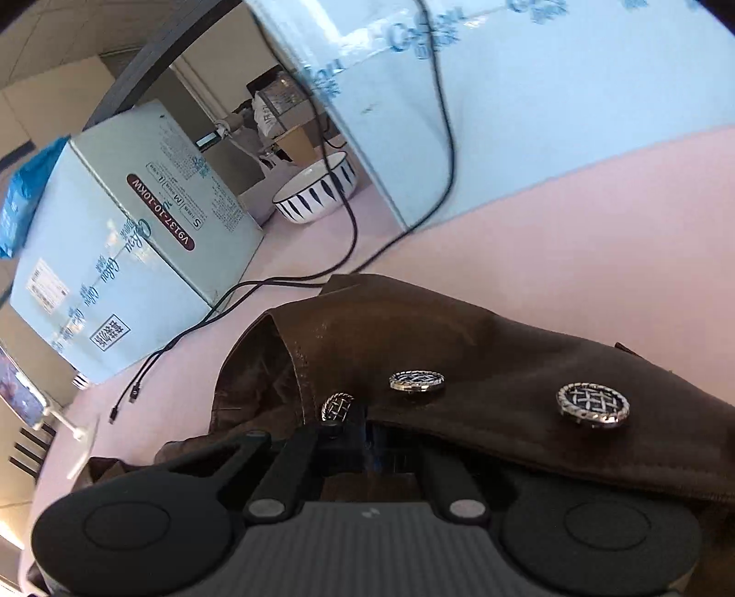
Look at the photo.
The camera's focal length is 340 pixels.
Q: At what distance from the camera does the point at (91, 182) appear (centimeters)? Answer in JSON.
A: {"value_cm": 23.8}
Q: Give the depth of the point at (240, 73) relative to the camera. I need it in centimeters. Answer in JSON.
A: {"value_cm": 264.5}
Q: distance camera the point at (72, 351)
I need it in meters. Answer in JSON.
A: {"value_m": 0.461}
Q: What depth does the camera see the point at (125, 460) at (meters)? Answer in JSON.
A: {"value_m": 0.272}
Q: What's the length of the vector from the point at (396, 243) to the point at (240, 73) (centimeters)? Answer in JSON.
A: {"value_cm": 371.2}
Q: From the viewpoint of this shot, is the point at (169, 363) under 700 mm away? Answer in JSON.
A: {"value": true}
